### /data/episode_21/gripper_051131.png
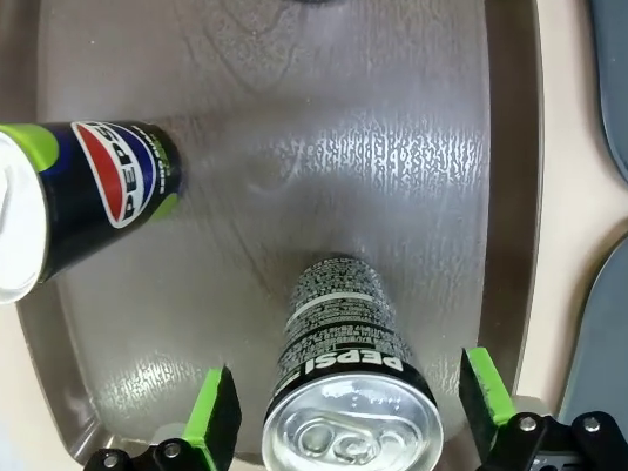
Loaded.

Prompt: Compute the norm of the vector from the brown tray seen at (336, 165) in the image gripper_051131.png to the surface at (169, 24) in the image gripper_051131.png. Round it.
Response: approximately 11 cm

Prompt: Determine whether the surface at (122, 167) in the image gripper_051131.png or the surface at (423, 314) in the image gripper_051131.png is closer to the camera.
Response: the surface at (122, 167) in the image gripper_051131.png

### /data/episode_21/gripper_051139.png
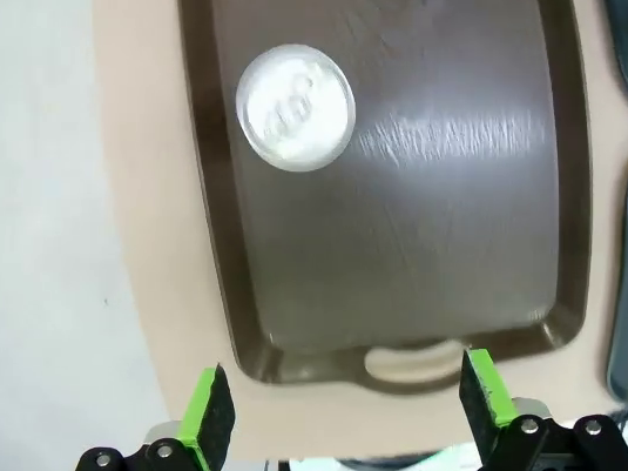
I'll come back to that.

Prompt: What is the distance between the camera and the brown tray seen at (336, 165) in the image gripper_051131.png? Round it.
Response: approximately 21 cm

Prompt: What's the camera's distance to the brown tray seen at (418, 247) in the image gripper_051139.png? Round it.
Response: approximately 32 cm

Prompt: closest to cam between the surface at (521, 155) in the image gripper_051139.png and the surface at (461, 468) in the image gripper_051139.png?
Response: the surface at (521, 155) in the image gripper_051139.png

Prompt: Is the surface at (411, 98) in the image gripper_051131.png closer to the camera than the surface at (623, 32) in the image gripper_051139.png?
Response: yes

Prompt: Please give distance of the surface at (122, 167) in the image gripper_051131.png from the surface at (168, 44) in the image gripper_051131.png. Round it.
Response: approximately 9 cm

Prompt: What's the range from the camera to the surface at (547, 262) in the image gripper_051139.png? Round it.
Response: approximately 31 cm

